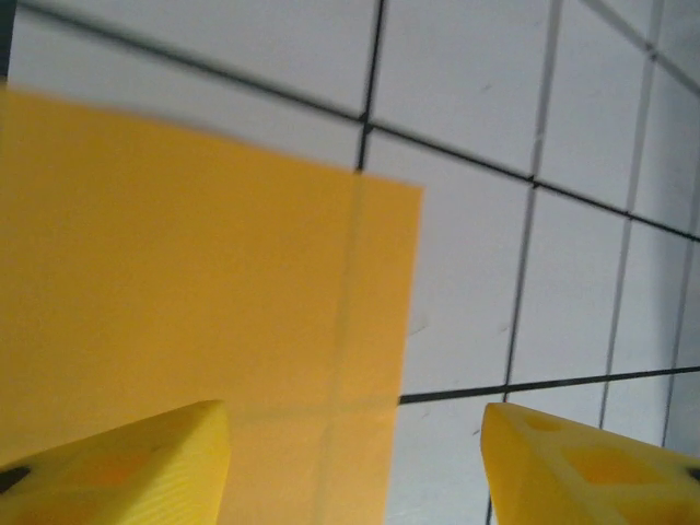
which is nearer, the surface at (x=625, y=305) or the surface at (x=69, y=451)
The surface at (x=69, y=451)

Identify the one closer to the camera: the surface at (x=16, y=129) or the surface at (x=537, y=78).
The surface at (x=16, y=129)

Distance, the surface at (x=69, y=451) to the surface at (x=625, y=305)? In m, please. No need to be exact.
About 0.30 m

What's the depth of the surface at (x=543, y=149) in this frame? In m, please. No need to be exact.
About 0.21 m

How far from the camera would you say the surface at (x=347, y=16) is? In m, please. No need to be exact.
About 0.14 m

